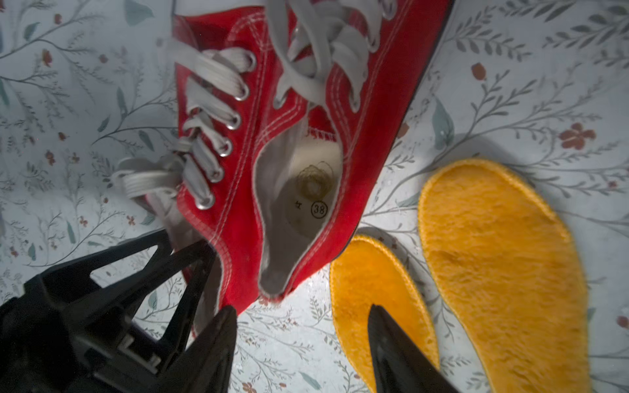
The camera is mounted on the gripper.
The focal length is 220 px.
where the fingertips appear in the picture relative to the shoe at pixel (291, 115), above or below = Below.
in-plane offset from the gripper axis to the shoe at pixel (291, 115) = Left: 0.3 inches, then up: 2.9 inches.
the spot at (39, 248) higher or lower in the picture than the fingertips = Higher.
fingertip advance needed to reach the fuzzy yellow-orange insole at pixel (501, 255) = 2.1 inches.
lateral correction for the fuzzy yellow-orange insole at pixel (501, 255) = Right: 5.1 inches.
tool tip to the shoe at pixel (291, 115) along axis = 1.5 inches.
